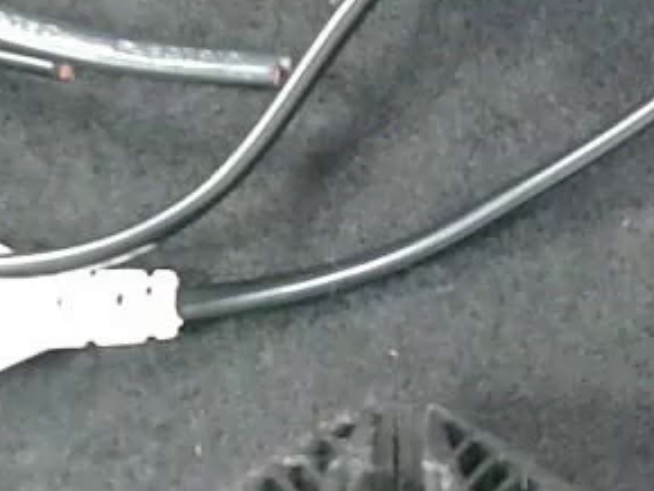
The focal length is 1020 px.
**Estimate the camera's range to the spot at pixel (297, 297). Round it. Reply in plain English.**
In camera coordinates, the spot at pixel (297, 297) has a depth of 14 cm.

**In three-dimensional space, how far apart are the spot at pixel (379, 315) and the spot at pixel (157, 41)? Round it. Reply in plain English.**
The actual distance between the spot at pixel (379, 315) and the spot at pixel (157, 41) is close to 5 cm.

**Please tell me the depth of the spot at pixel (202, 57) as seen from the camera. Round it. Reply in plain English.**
The range from the camera to the spot at pixel (202, 57) is 13 cm.

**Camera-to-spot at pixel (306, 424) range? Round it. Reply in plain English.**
From the lens, the spot at pixel (306, 424) is about 14 cm away.

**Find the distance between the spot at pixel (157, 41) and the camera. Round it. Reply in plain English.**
The range from the camera to the spot at pixel (157, 41) is 14 cm.

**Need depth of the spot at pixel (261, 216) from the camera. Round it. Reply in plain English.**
Looking through the camera, the spot at pixel (261, 216) is about 14 cm away.

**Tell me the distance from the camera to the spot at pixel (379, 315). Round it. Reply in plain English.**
The camera sees the spot at pixel (379, 315) at a depth of 14 cm.

